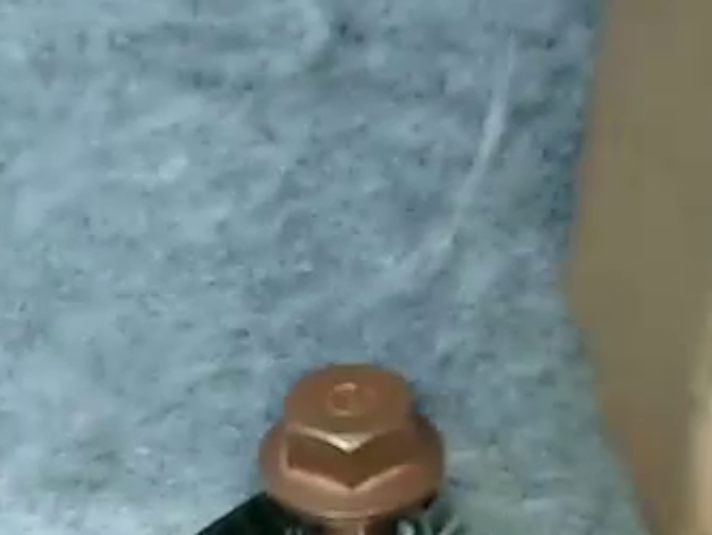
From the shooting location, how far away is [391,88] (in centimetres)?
9.7

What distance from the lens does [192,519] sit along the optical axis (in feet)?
0.391

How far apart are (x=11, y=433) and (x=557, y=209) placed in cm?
7.0

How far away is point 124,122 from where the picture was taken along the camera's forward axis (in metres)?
0.100

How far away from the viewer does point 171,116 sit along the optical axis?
99 mm

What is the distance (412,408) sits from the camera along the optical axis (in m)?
0.108

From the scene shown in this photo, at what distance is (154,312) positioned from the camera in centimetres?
10.8

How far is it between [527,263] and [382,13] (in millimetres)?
29

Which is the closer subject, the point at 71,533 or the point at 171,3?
the point at 171,3

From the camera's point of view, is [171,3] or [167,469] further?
[167,469]

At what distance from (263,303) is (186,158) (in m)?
0.018

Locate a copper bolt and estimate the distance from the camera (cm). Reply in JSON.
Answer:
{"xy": [350, 450], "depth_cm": 10.4}

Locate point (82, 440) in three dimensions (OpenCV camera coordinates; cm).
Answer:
(-3.3, 2.1, 11.6)

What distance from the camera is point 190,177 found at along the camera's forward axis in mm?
102

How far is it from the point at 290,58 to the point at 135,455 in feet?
0.169

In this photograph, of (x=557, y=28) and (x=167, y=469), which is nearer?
(x=557, y=28)

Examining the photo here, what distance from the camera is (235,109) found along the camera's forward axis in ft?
0.323

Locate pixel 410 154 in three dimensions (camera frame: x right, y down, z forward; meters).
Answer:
(0.006, -0.011, 0.099)
